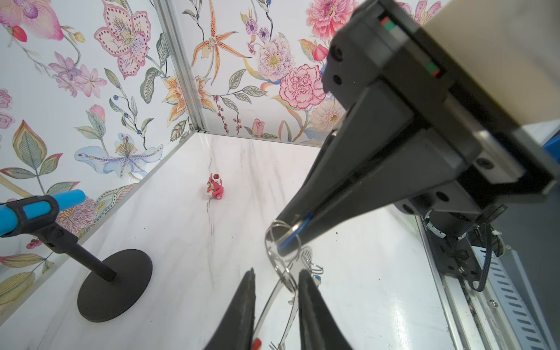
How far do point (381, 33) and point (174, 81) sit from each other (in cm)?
76.3

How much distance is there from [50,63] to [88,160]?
19.6 cm

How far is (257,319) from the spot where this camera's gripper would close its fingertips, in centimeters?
28.5

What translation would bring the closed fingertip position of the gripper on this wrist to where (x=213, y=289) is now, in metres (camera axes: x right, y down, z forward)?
(-0.112, 0.150, 0.259)

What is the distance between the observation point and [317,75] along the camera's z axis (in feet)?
1.966

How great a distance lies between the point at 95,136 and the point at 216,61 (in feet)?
1.296

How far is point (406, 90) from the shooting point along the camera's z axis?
74 millimetres

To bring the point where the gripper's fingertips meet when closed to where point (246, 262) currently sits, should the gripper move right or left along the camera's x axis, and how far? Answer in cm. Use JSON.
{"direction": "left", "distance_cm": 5.9}

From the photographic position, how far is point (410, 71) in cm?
7.5

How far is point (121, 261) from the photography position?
1.250 ft

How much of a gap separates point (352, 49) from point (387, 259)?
1.339 ft

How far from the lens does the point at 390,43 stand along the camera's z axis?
77 millimetres

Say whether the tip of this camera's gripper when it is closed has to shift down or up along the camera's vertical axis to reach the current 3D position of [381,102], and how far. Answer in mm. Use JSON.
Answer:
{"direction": "up", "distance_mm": 75}

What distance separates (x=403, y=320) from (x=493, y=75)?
0.371 metres

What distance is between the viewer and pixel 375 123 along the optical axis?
76 millimetres

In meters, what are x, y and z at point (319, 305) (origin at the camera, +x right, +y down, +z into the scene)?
(0.015, 0.046, 0.071)

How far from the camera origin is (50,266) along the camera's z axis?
40.8 centimetres

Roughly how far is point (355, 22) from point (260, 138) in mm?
724

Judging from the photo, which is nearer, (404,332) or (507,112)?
(507,112)

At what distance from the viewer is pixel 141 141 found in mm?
604

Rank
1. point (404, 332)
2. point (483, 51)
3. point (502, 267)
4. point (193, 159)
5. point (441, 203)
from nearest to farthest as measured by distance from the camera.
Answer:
1. point (483, 51)
2. point (441, 203)
3. point (404, 332)
4. point (502, 267)
5. point (193, 159)

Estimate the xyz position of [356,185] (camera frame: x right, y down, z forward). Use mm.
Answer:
(32, 6, 79)

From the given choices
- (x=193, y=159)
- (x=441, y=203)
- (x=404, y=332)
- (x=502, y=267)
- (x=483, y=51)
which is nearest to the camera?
(x=483, y=51)

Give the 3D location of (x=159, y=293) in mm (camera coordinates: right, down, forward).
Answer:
(-210, 207, 351)

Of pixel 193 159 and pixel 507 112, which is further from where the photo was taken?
pixel 193 159

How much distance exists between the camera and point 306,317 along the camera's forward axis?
70 millimetres

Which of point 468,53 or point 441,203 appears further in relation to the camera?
point 441,203
